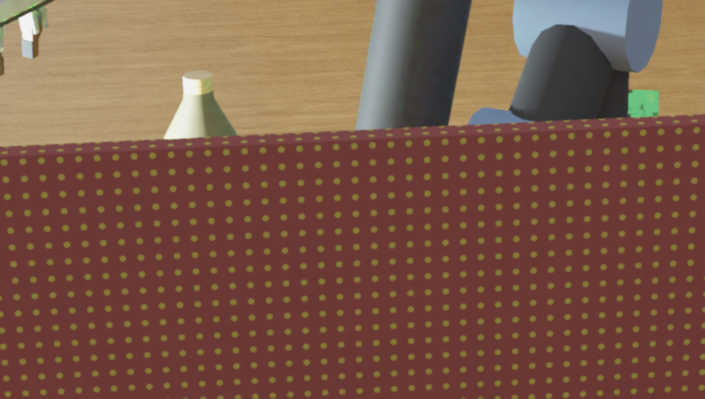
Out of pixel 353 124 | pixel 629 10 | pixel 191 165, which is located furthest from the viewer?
pixel 353 124

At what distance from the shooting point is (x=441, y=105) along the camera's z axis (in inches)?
68.90

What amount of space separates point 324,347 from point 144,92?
138.36 inches

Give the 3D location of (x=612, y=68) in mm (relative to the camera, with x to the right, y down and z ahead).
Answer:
(216, -109, 1647)

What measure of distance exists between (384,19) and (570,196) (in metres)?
0.416

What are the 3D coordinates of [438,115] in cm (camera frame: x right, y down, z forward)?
(7.6, -7.4, 175.3)

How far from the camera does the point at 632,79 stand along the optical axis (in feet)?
15.935

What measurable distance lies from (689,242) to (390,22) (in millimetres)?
436

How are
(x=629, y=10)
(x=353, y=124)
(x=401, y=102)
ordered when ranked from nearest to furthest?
(x=629, y=10), (x=401, y=102), (x=353, y=124)

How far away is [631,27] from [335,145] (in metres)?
0.391

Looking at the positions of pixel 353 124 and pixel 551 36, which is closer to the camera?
pixel 551 36

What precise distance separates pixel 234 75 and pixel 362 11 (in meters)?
0.631

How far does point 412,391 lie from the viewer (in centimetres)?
139.9

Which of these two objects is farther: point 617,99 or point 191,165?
point 617,99

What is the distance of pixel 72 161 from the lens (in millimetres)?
1316

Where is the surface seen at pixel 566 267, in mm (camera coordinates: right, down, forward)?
(148, 47, 1372)

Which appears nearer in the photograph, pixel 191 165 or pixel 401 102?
pixel 191 165

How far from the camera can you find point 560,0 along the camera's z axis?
64.06 inches

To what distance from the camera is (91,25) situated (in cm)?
538.4

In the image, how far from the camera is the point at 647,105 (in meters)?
2.023

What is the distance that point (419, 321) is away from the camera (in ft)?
4.523

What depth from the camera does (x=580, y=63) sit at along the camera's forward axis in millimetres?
1616

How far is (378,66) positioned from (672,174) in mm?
442
